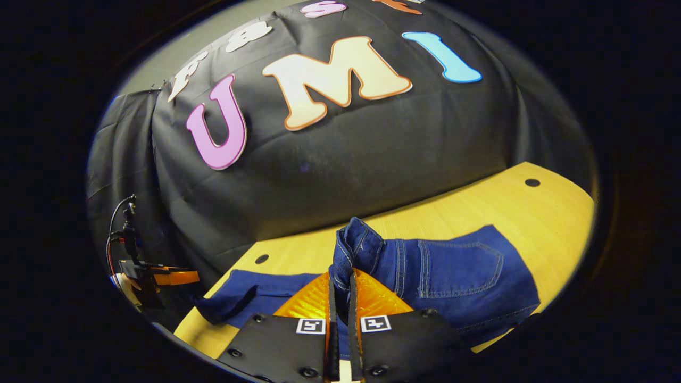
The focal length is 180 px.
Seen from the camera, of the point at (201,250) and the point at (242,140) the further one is the point at (201,250).
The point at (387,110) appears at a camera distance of 396 mm.
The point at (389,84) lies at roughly 364 mm from the camera.
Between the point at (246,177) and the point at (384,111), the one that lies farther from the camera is the point at (246,177).
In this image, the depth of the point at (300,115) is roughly 415 mm.
